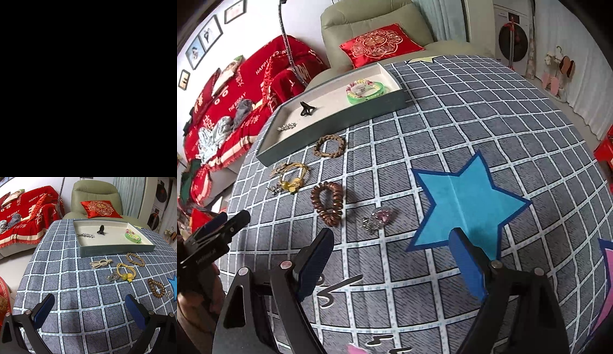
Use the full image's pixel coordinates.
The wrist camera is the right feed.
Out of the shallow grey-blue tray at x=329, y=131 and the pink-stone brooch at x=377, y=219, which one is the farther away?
the shallow grey-blue tray
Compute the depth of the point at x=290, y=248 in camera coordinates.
16.4 cm
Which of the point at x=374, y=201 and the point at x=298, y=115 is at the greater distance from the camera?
the point at x=298, y=115
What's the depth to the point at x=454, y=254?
10.0 cm
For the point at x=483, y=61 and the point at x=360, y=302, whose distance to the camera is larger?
the point at x=483, y=61
